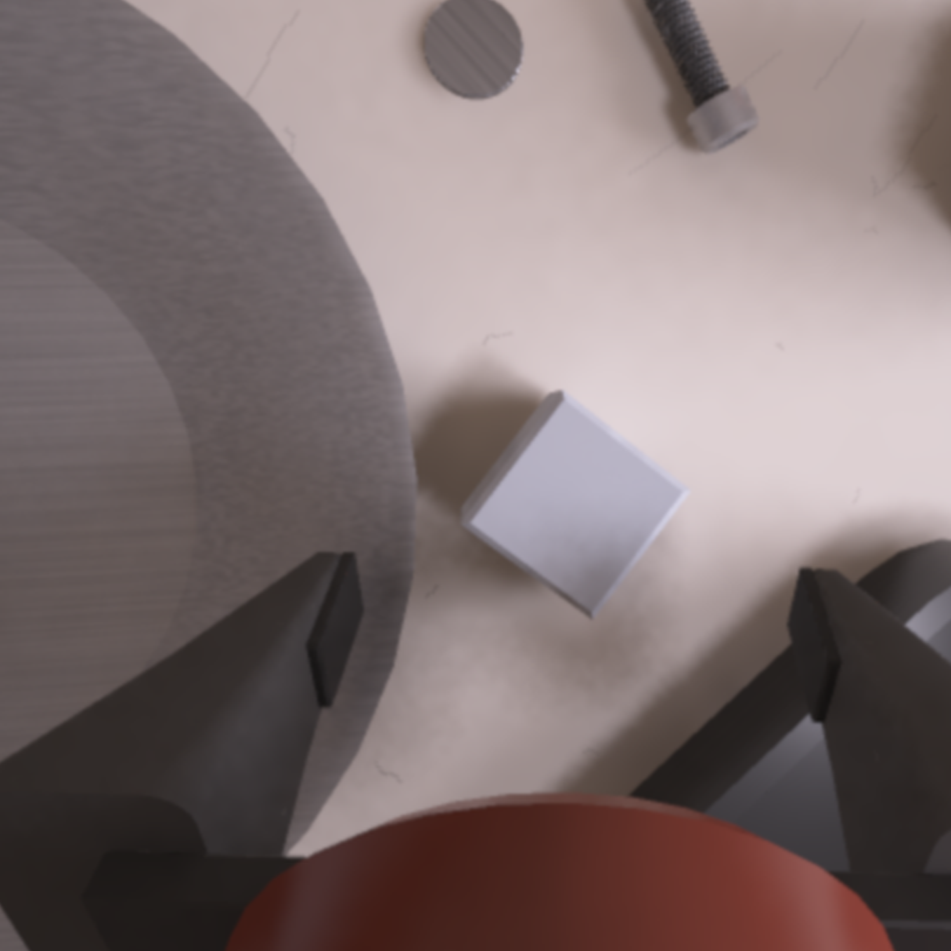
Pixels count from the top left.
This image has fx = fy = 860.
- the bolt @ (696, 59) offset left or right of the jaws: Right: 0.022 meters.
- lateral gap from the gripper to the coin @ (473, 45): Left: 0.021 meters.
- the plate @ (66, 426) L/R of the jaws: Left.
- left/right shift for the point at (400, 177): Left: 0.035 meters.
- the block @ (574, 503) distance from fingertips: 0.015 meters.
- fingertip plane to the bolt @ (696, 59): 0.072 meters.
